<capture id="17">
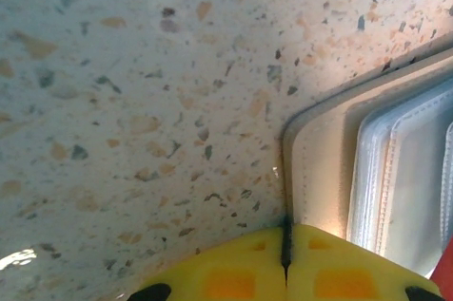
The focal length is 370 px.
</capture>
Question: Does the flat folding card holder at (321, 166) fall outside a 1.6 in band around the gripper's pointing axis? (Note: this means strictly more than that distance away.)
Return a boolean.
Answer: False

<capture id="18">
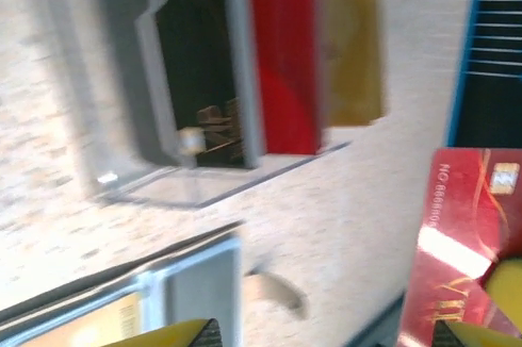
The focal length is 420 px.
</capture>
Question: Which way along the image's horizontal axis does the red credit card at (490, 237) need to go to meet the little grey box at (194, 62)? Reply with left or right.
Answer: Left.

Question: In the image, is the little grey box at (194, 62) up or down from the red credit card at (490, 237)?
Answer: Up.

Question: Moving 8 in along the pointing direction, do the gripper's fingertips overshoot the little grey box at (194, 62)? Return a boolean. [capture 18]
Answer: True

